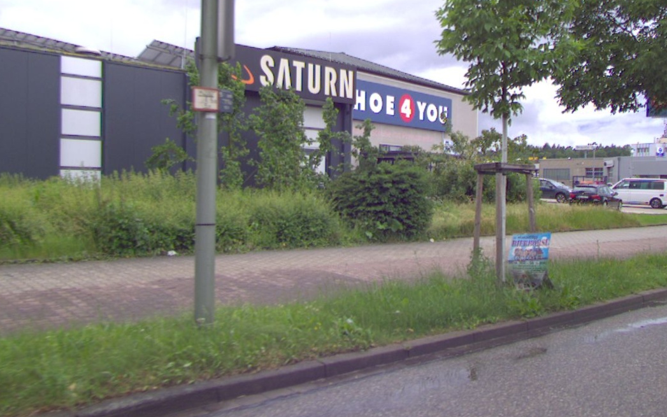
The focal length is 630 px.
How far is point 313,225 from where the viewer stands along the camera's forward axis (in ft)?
45.2

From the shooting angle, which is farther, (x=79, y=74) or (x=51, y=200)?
(x=79, y=74)

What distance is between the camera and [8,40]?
23.4m

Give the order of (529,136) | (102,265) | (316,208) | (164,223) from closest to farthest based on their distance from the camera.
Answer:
(102,265) → (164,223) → (316,208) → (529,136)

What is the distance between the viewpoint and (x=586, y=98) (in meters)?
13.2

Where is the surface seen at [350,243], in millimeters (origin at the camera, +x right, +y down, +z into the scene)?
(379, 742, 14007)

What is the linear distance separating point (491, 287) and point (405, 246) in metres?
6.37

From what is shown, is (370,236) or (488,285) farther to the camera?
(370,236)

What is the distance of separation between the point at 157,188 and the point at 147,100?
10643 millimetres

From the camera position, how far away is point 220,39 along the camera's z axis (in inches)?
227

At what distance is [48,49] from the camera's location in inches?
797

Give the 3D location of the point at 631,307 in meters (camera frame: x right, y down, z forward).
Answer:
(4.10, 1.31, 8.71)

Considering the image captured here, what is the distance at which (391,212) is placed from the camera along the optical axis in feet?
50.2

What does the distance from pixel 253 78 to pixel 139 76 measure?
14.6ft

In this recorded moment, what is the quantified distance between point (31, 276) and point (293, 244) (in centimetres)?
548

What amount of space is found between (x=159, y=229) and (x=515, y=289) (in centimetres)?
662

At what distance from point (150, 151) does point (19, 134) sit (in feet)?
14.2

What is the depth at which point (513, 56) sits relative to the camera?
27.6ft

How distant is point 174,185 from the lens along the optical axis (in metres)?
14.0

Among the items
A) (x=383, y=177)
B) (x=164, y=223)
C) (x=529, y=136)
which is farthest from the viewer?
(x=529, y=136)

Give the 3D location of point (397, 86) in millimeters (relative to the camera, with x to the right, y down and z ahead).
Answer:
(5782, -10574, 56572)

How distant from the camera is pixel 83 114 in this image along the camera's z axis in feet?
69.7

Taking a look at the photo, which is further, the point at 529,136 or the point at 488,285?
the point at 529,136
